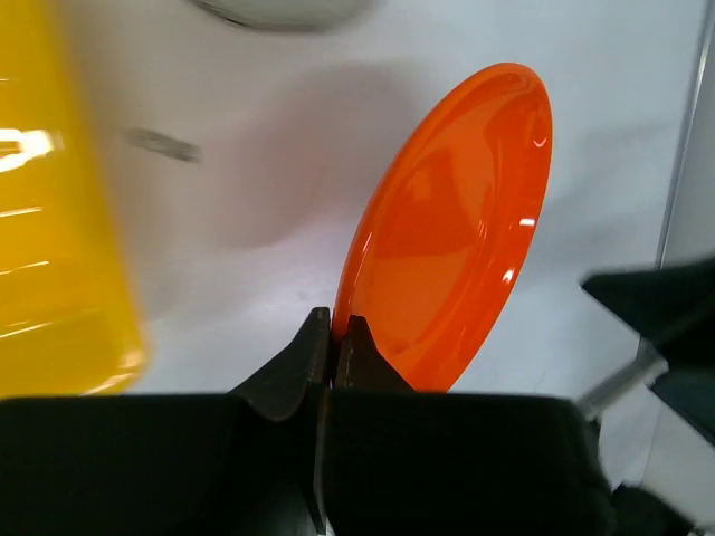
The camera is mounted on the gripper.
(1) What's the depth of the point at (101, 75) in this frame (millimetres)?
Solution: Depth: 195 millimetres.
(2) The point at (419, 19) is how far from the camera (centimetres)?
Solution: Its depth is about 27.4 centimetres.
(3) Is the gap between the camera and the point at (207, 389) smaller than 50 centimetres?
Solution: Yes.
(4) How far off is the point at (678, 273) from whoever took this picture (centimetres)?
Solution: It's roughly 25.8 centimetres from the lens.
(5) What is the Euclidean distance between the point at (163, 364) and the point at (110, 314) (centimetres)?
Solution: Estimated: 4.5 centimetres.
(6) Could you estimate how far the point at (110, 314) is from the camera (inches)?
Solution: About 8.8 inches from the camera.
